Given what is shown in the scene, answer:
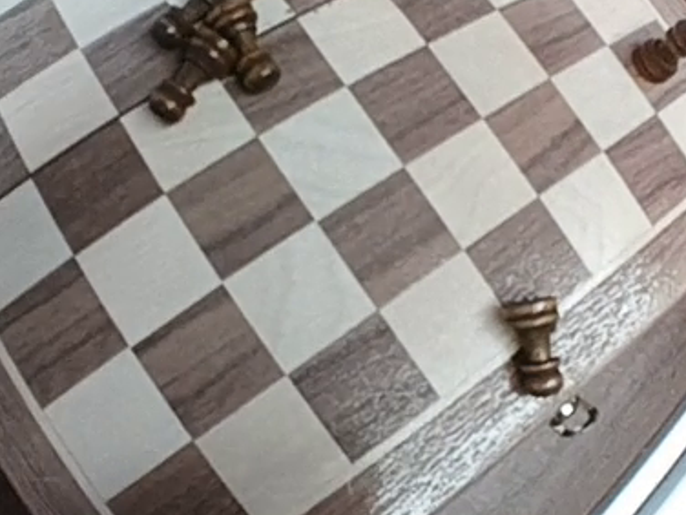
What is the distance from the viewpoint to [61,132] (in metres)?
0.165

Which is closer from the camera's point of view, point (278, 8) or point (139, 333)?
point (139, 333)

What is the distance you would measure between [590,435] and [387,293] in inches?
3.58

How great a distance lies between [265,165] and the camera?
17.1 cm

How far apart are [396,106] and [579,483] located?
5.41 inches

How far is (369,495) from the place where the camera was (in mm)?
157

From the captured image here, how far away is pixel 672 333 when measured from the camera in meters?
0.203

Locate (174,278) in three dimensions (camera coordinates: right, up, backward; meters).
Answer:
(-0.045, -0.005, -0.162)

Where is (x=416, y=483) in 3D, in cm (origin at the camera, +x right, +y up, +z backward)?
(2.0, -6.1, -15.9)

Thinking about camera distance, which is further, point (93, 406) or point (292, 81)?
point (292, 81)

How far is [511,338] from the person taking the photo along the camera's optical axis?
6.70 inches

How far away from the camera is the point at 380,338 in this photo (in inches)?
6.52

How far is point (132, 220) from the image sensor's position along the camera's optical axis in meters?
0.163

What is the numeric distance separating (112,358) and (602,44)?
18.8 centimetres

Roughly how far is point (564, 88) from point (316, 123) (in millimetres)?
83

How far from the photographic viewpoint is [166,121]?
0.169m

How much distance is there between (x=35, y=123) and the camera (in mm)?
165

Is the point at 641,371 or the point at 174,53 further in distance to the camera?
the point at 641,371

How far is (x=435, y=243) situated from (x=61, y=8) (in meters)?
0.140

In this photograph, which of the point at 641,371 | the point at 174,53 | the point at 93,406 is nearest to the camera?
the point at 93,406

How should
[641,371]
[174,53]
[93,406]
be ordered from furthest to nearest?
[641,371] > [174,53] > [93,406]

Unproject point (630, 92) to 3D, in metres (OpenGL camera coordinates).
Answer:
(0.099, 0.059, -0.193)

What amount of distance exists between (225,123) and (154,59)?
3.1cm
